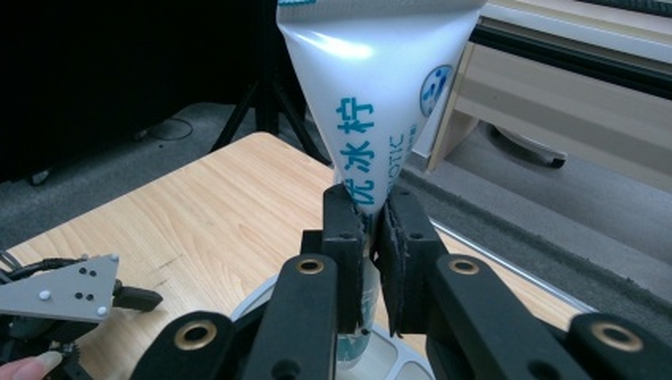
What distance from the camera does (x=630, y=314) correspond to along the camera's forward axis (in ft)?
3.64

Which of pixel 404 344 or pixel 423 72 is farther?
pixel 404 344

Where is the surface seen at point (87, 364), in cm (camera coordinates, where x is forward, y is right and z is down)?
(31.6, -22.9, 16.2)

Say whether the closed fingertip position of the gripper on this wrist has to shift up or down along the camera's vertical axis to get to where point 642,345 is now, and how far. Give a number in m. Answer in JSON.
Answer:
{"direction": "down", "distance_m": 0.017}

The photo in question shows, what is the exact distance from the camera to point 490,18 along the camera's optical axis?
969mm

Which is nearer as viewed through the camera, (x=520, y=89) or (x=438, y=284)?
(x=438, y=284)

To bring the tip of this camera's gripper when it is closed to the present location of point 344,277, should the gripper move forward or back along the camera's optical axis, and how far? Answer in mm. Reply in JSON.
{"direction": "back", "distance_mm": 34}

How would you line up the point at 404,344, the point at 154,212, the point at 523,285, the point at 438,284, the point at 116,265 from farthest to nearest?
the point at 154,212 → the point at 523,285 → the point at 116,265 → the point at 404,344 → the point at 438,284

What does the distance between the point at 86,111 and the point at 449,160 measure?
4.994 ft

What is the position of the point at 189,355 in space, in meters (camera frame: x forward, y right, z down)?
(0.052, -0.022, 0.025)

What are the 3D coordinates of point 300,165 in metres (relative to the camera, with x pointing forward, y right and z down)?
(0.567, -0.058, -0.040)

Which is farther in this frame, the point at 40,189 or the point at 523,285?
the point at 40,189

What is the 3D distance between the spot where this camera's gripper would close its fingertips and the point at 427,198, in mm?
1388

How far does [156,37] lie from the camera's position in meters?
1.29

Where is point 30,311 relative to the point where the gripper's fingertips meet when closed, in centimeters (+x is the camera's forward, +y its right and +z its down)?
(9.8, -19.6, 6.8)

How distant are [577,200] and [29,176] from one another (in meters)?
2.21

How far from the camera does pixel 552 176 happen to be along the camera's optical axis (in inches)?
64.26

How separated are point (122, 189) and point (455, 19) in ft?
4.90

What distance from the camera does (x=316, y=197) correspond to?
0.51 metres

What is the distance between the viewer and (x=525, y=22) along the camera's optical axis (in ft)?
3.03

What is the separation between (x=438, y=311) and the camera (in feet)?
0.24

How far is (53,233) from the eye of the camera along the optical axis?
0.42 metres

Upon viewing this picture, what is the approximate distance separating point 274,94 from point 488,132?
1183 mm

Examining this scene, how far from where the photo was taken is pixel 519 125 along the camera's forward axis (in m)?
1.26

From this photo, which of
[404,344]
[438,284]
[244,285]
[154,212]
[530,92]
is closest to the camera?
[438,284]

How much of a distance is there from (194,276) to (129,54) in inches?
47.08

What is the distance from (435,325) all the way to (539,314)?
405 millimetres
